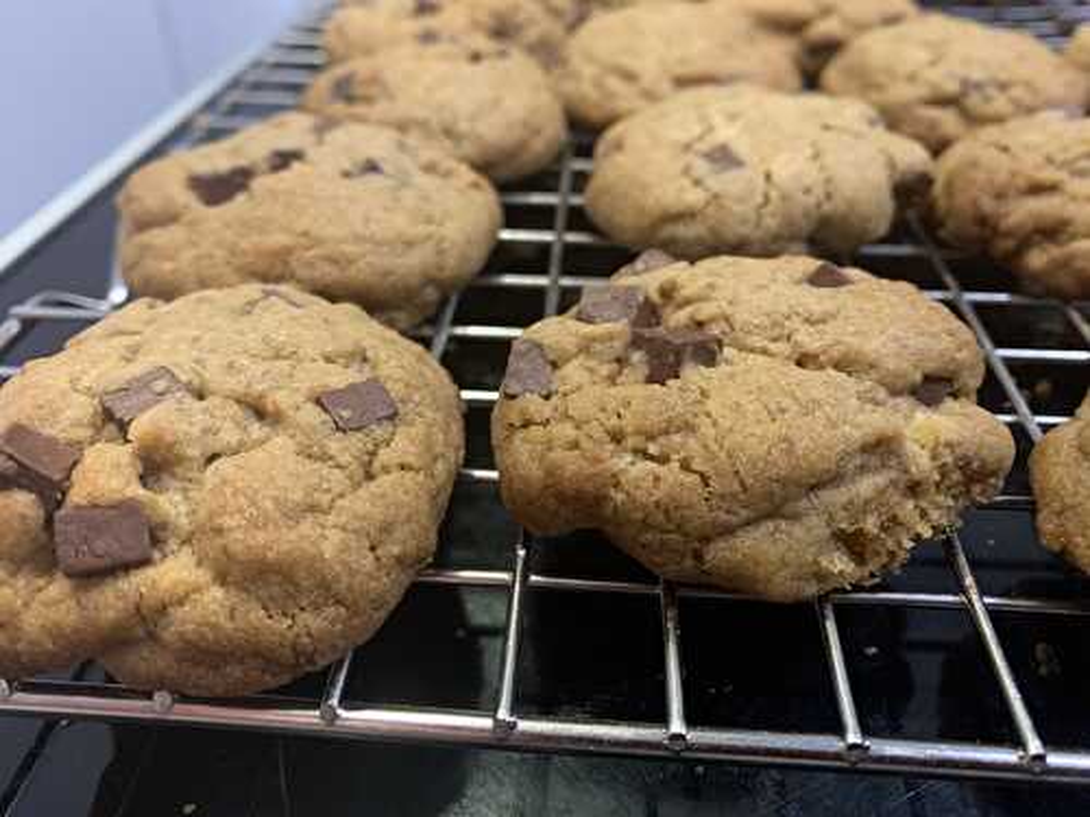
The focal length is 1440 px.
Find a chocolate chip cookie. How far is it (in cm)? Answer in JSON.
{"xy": [751, 423], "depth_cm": 20.2}
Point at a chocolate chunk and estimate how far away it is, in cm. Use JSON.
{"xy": [101, 539], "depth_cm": 19.0}
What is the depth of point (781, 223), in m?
0.259
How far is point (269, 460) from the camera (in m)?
0.200
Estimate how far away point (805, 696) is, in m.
0.203
